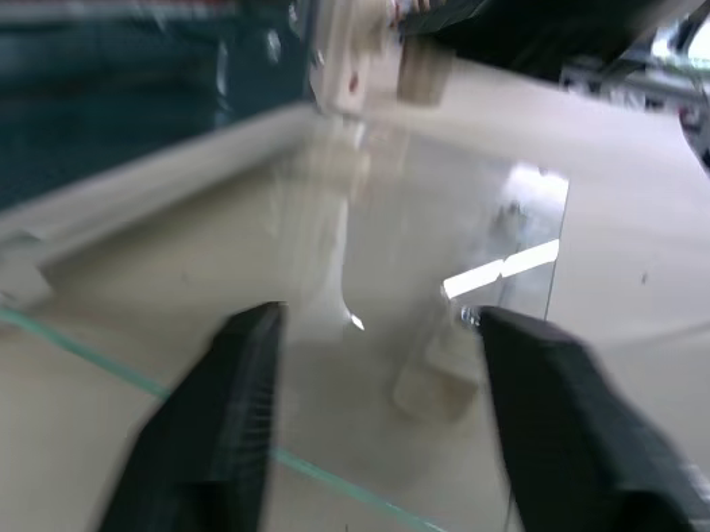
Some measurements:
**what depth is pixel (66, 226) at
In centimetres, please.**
Depth: 18.2 centimetres.

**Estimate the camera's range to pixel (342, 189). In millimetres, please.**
Depth: 315 millimetres.

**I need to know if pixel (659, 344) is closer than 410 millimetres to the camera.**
yes

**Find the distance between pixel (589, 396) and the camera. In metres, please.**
Maybe 0.069 metres.

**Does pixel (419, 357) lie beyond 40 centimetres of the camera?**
no

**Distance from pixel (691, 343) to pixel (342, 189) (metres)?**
Around 0.194 metres.

